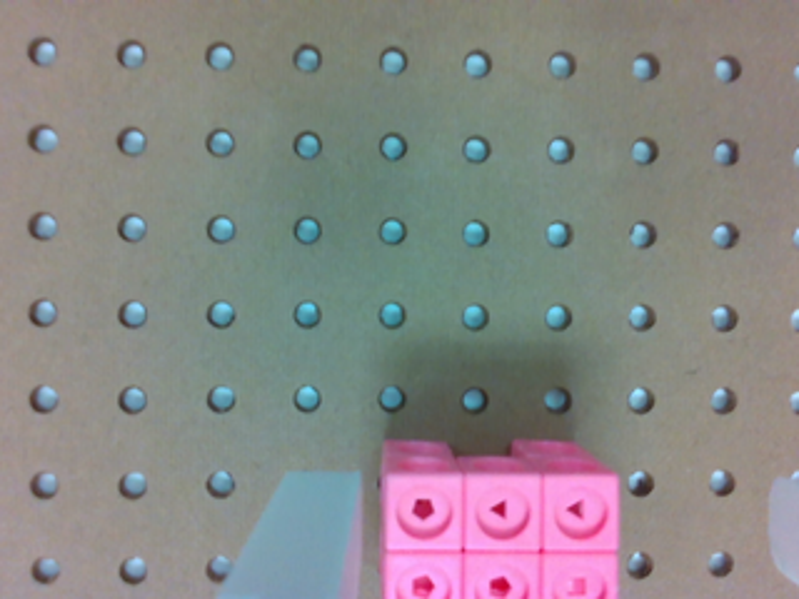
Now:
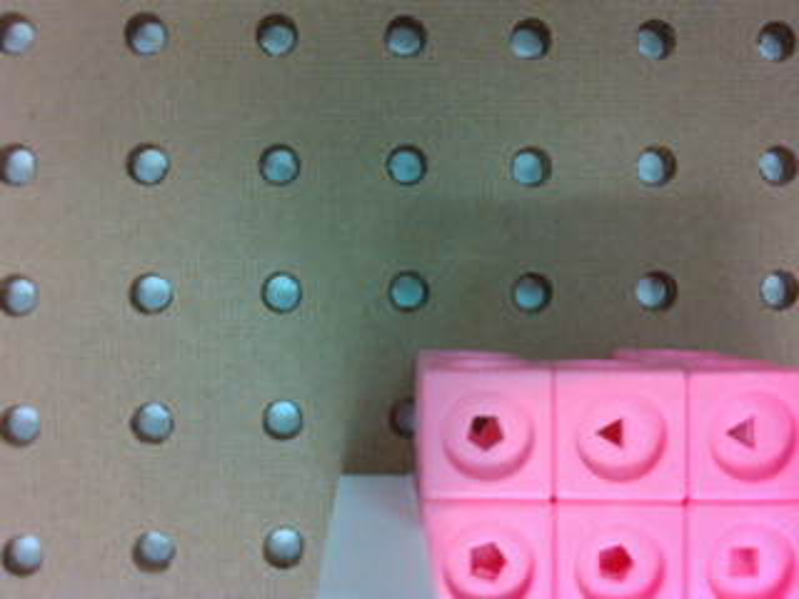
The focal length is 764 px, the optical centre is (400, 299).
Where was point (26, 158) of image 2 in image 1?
[139, 308]
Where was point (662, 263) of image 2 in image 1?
[562, 382]
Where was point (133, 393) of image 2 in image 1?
[208, 465]
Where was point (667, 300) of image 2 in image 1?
[566, 406]
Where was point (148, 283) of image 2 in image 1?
[219, 391]
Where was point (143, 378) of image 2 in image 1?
[215, 455]
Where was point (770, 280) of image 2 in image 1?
[636, 393]
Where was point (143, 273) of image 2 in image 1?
[216, 385]
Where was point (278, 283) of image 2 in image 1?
[304, 391]
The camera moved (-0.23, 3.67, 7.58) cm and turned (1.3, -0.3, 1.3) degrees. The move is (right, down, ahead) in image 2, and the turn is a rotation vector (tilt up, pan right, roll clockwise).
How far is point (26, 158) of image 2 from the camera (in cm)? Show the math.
In image 1: (139, 308)
Lens distortion: small
Corrected for the turn = (139, 308) rotated by (-1.3, 0.3, -1.3) degrees = (144, 331)
Shift in y = 331 − 158 = 173 px
Pixels from centre = 331 − 299 = 32 px
Depth = (focal length × move down − pixels from centre × move ahead) ÷ shift = (764 × 3.67 − 32 × 7.58) ÷ 173 = (2803.88 − 242.56) ÷ 173 = 2561.32 ÷ 173 = 14.8 cm
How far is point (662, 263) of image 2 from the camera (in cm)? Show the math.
In image 1: (562, 382)
Lens distortion: small
Corrected for the turn = (562, 382) rotated by (-1.3, 0.3, -1.3) degrees = (569, 396)
Shift in y = 396 − 263 = 133 px
Pixels from centre = 396 − 299 = 97 px
Depth = (focal length × move down − pixels from centre × move ahead) ÷ shift = (764 × 3.67 − 97 × 7.58) ÷ 133 = (2803.88 − 735.26) ÷ 133 = 2068.62 ÷ 133 = 15.6 cm
